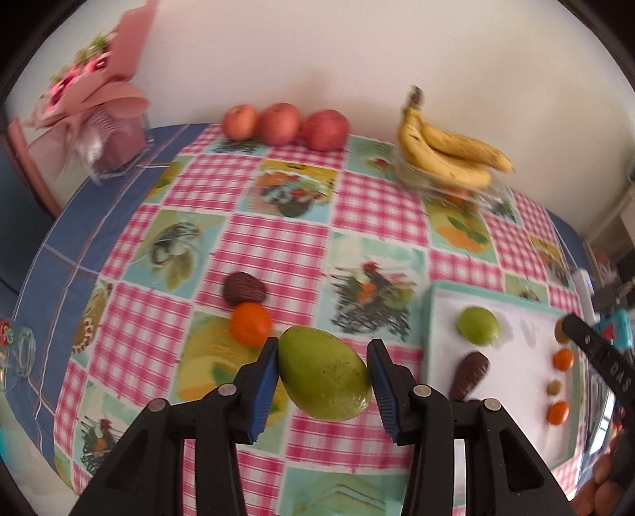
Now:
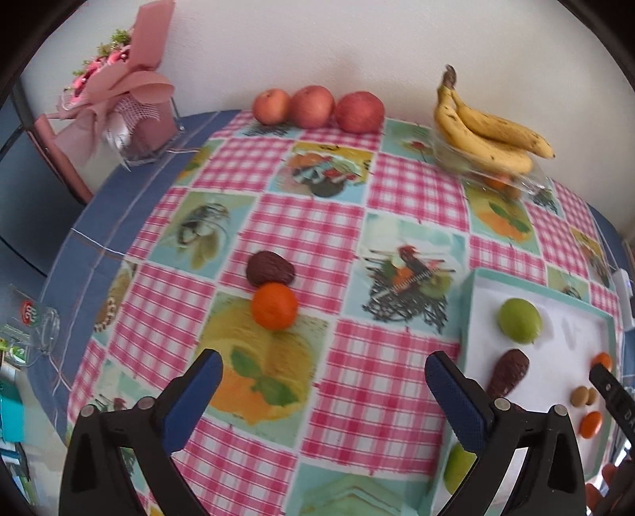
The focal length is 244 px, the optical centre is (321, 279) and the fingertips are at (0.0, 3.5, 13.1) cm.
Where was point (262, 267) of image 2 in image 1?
[238, 288]
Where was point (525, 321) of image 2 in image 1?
[483, 326]
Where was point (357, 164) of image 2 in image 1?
[323, 183]
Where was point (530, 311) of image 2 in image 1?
[487, 316]
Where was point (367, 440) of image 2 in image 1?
[345, 441]
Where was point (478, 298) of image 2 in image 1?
[438, 308]
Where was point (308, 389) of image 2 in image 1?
[287, 398]
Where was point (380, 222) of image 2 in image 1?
[345, 240]
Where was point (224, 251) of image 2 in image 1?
[198, 271]
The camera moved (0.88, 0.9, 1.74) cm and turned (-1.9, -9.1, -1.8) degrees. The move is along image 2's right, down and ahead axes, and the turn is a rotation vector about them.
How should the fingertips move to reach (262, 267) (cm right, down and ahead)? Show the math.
Match in image 1: (238, 288)
Lens distortion: too large to triangulate
Estimated depth: about 20.5 cm
Right of the camera = (x - centre x) * depth / focal length = (262 - 321) * 20.5 / 244 = -5.0 cm
Down from the camera = (y - centre y) * depth / focal length = (267 - 279) * 20.5 / 244 = -1.0 cm
From the fingertips = (right, down, depth) - fingertips = (-5.0, -1.0, 20.5) - (0.0, 3.5, 13.1) = (-5.0, -4.5, 7.4) cm
If I closed now, would that point be between the fingertips? no
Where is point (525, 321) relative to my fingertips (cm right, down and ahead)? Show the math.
Match in image 1: (483, 326)
Lens distortion: too large to triangulate
Estimated depth: about 16.1 cm
Right of the camera: about 18.5 cm
Down from the camera: about 3.8 cm
From the fingertips = (right, down, depth) - fingertips = (18.5, 3.8, 16.1) - (0.0, 3.5, 13.1) = (18.5, 0.3, 3.0) cm
If I closed now, would that point be between the fingertips? no
